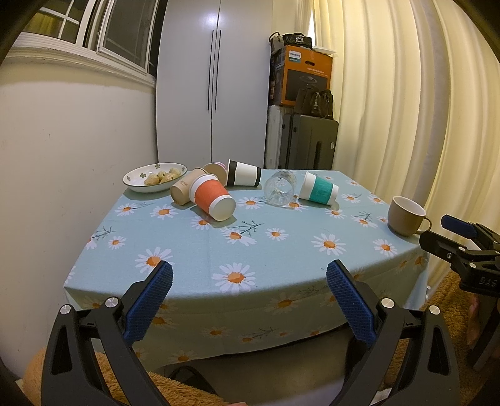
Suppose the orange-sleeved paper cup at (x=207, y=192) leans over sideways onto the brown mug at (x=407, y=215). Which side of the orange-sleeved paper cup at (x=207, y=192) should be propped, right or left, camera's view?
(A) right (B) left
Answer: A
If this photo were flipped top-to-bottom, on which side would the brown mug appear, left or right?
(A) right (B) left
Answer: A
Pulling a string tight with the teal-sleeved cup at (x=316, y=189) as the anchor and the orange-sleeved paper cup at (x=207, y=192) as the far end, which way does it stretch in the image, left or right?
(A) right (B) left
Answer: B
